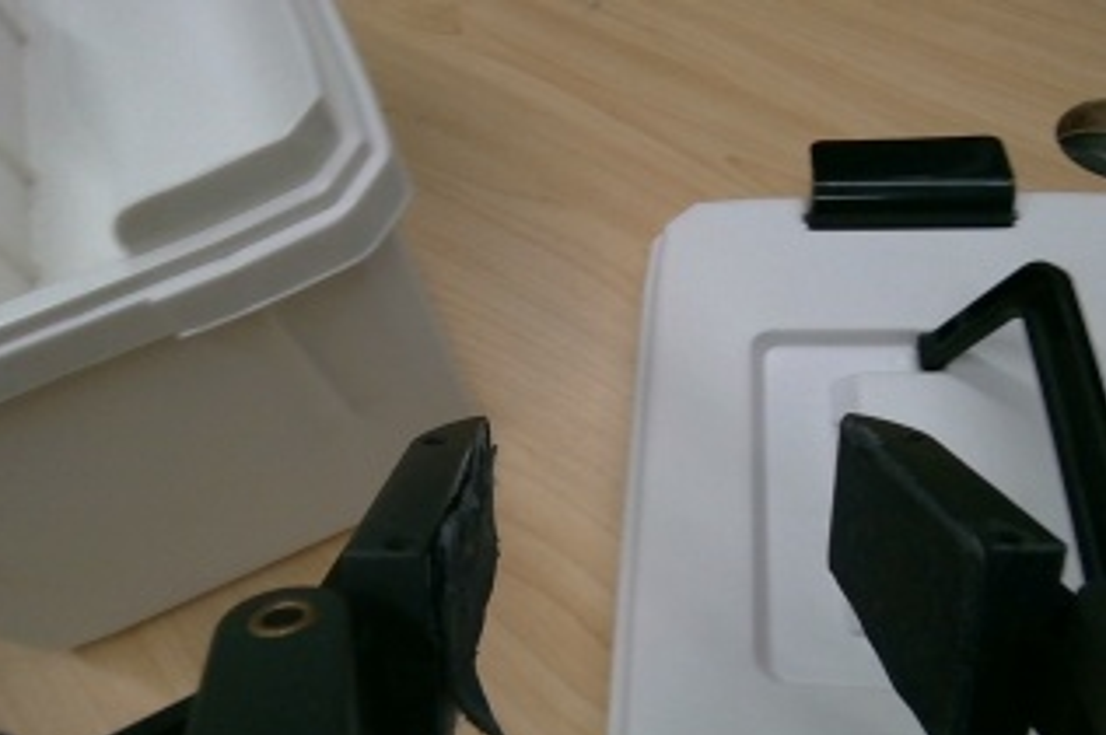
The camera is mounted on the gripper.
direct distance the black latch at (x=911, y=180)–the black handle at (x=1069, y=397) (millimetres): 127
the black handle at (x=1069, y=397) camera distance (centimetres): 16
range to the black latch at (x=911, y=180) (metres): 0.26
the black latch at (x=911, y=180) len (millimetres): 65
